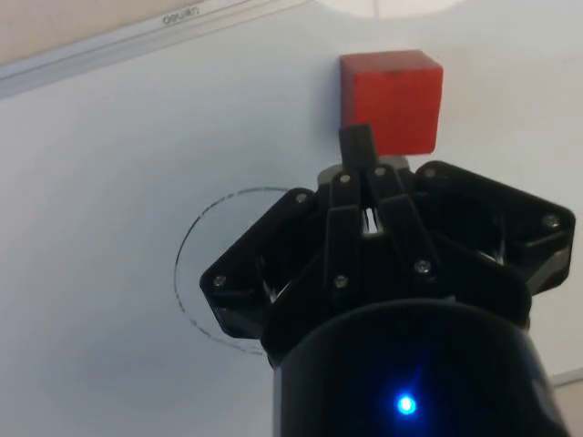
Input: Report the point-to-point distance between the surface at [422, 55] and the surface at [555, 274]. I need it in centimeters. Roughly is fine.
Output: Approx. 20 cm
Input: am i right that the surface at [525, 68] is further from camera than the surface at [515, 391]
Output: Yes
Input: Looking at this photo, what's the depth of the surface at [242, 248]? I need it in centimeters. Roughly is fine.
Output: Approx. 17 cm
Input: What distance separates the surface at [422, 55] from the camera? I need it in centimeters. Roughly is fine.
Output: Approx. 32 cm
